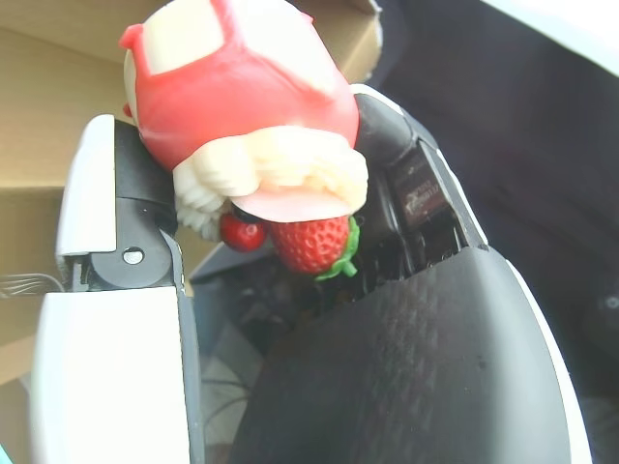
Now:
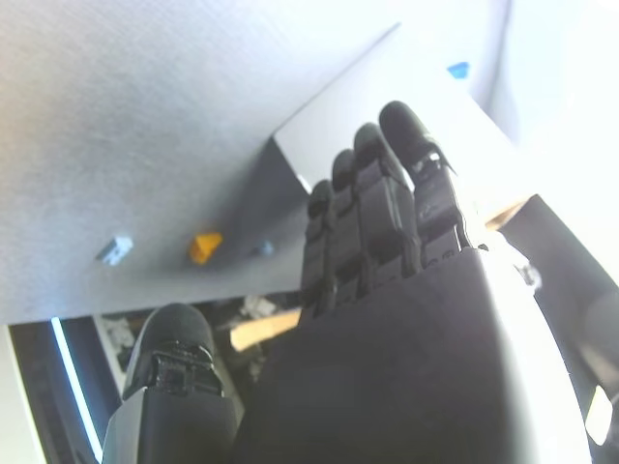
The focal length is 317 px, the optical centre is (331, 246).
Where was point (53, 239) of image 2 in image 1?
out of view
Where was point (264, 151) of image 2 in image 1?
out of view
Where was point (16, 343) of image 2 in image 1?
out of view
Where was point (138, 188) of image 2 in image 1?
out of view
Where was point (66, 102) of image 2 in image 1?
out of view
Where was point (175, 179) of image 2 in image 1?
out of view
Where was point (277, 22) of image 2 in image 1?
out of view
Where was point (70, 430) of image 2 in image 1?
out of view
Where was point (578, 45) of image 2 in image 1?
out of view
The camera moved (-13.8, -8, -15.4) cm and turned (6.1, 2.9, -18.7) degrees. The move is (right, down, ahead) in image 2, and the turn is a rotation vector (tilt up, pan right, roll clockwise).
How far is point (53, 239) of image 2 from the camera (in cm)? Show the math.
In image 1: out of view, so can't triangulate
Depth by eye: about 26.4 cm
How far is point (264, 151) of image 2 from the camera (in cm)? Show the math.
In image 1: out of view, so can't triangulate
Depth by eye: about 30.6 cm
